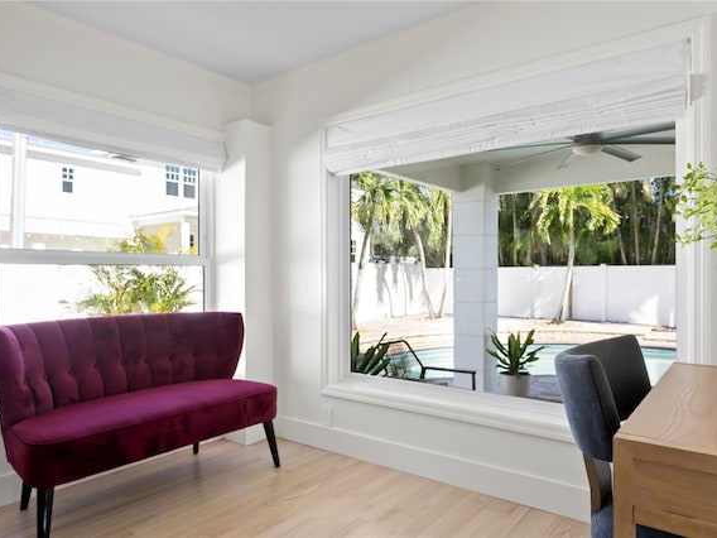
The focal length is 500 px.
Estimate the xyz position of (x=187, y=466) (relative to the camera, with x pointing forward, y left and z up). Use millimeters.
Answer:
(2957, 1008, -1165)

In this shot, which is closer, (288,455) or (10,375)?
(10,375)

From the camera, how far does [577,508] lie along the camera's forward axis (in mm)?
2281

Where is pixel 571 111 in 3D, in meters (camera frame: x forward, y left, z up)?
(2.29, -0.97, 0.72)

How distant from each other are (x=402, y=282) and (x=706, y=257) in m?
1.68

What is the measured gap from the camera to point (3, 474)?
8.12 feet

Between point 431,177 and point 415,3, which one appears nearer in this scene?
point 415,3

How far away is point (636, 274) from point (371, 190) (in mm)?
1657

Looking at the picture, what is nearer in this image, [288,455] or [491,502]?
[491,502]

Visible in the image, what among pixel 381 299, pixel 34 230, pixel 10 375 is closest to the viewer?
pixel 10 375

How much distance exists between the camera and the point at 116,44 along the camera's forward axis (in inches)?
116

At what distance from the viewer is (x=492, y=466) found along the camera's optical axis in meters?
2.56

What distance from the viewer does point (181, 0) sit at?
8.39ft

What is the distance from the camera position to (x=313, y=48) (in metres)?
3.10

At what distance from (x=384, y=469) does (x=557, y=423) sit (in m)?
1.05

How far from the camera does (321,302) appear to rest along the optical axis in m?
3.29

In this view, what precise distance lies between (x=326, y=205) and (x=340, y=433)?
1.46 meters

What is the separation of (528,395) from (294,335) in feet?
5.11

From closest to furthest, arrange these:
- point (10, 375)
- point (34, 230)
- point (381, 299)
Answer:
point (10, 375)
point (34, 230)
point (381, 299)

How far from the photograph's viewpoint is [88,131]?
9.14ft

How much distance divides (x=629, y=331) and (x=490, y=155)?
1167 millimetres

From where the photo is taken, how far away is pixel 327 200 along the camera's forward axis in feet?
10.7

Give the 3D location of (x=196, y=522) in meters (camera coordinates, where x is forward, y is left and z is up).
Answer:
(2.29, 0.74, -1.15)
